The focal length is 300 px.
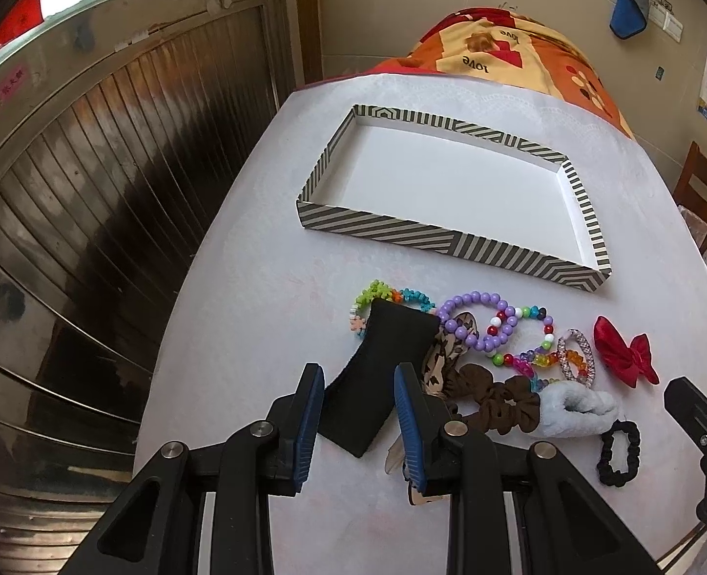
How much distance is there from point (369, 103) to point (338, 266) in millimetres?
302

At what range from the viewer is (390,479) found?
0.177m

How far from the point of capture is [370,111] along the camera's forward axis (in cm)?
37.8

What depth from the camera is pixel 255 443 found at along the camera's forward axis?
0.227 ft

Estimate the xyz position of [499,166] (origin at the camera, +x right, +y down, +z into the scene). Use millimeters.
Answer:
(199, -168, 355)

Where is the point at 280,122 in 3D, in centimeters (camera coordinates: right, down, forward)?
(-11.4, -25.5, 40.6)

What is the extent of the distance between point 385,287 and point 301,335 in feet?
0.251

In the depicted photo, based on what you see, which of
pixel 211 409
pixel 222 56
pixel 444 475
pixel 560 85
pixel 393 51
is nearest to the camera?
pixel 444 475

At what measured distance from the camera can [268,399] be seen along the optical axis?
0.208 metres

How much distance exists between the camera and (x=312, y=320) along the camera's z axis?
0.242 meters

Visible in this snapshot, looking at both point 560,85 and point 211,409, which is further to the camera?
point 560,85

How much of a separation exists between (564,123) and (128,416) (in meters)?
0.807

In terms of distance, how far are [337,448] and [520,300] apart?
20.3 centimetres

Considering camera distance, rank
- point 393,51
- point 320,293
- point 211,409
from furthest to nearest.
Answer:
point 393,51, point 320,293, point 211,409

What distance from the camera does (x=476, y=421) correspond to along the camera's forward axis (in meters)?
0.164

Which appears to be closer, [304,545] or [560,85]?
[304,545]

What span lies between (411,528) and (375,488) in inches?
1.66

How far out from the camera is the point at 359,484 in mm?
176

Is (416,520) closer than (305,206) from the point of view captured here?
Yes

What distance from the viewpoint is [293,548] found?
14.8 cm

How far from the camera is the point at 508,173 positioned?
13.65 inches

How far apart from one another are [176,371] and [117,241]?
0.596 feet

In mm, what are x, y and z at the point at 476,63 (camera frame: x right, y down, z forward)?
(226, -421, 410)
